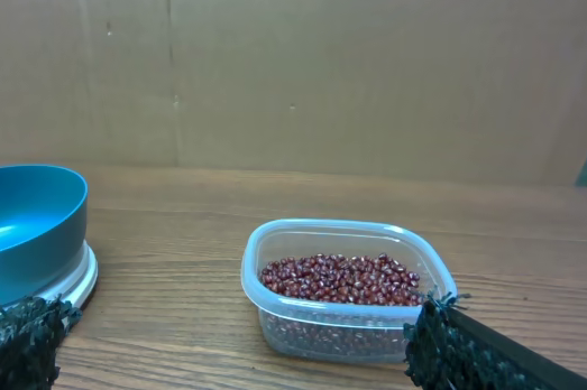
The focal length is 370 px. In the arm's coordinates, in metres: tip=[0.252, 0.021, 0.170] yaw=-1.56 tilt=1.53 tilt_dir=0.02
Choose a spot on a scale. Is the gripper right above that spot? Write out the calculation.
Scale: pixel (64, 288)
Where the gripper would land: below the picture
Error right in the picture: about -0.155 m
Error up in the picture: about 0.174 m
Picture right, in the arm's axes = (cos(yaw), sin(yaw)) = (cos(-1.56), sin(-1.56)) = (0.011, -1.000)
Picture up, in the arm's axes = (-sin(yaw), cos(yaw)) = (1.000, 0.011)
Move = error right * picture right + error up * picture up = -0.155 * (0.011, -1.000) + 0.174 * (1.000, 0.011) = (0.172, 0.157) m
Goal = tip + move = (0.252, 0.021) + (0.172, 0.157) = (0.424, 0.178) m
Length of the move = sqrt(0.172^2 + 0.157^2) = 0.233 m
Lined up (within 0.02 m)? 0.233 >= 0.02, so no
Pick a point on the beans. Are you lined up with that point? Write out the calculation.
Beans: pixel (341, 275)
Where the gripper would land: below the picture
Error right in the picture: about 0.088 m
Error up in the picture: about 0.185 m
Picture right, in the arm's axes = (cos(yaw), sin(yaw)) = (cos(-1.56), sin(-1.56)) = (0.011, -1.000)
Picture up, in the arm's axes = (-sin(yaw), cos(yaw)) = (1.000, 0.011)
Move = error right * picture right + error up * picture up = 0.088 * (0.011, -1.000) + 0.185 * (1.000, 0.011) = (0.186, -0.086) m
Goal = tip + move = (0.252, 0.021) + (0.186, -0.086) = (0.438, -0.065) m
Length of the move = sqrt(0.186^2 + (-0.086)^2) = 0.205 m
Lined up (within 0.02 m)? 0.205 >= 0.02, so no
